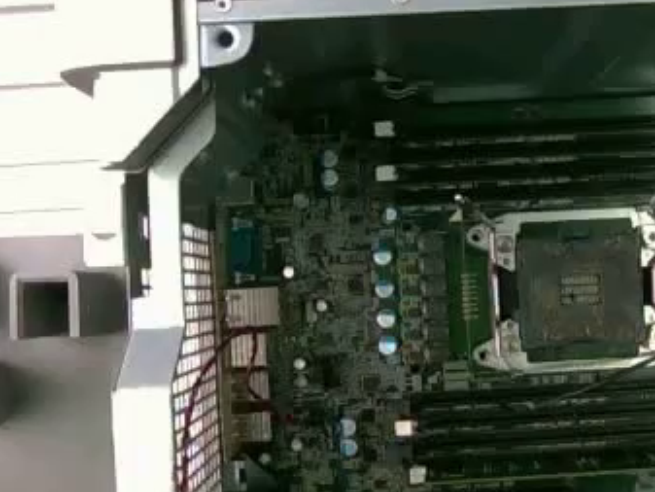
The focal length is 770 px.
viewer distance to point (164, 354): 0.22 m.
point (593, 140) vs point (212, 105) depth delta: 0.12 m.
point (632, 236) z-depth: 0.35 m.
nearest to cam (point (463, 259)|point (516, 37)): Point (516, 37).
true distance point (403, 150) to point (164, 354): 0.17 m.
point (403, 150) camera distance: 0.36 m.
point-to-point distance point (463, 259)–point (593, 140): 0.08 m.
